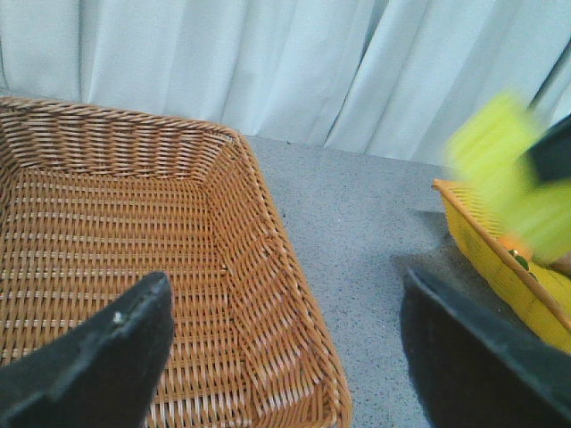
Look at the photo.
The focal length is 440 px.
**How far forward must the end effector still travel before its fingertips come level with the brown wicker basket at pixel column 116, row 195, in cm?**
28.7 centimeters

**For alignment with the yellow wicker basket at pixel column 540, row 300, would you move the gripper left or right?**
right

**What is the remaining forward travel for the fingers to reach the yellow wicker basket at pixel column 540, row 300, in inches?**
9.4 inches

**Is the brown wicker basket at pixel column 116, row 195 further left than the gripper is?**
yes

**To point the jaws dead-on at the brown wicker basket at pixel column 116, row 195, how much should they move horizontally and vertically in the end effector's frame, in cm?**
left 15.2 centimeters and down 7.1 centimeters

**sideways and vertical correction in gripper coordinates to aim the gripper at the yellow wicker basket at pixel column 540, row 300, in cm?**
right 23.1 centimeters and down 15.5 centimeters

